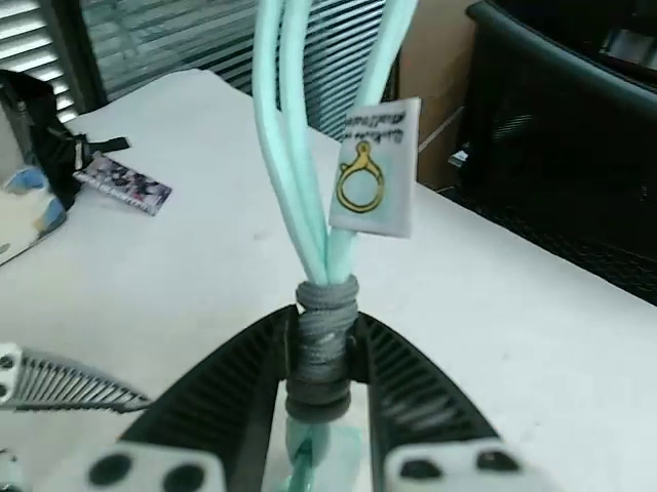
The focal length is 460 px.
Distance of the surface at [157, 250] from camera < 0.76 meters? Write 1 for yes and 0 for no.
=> 1
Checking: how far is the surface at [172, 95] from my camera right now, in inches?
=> 27.6
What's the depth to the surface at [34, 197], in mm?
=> 470
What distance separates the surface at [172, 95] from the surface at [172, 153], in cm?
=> 14.0
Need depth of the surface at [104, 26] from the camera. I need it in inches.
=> 25.7
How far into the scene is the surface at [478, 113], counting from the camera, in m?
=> 0.675
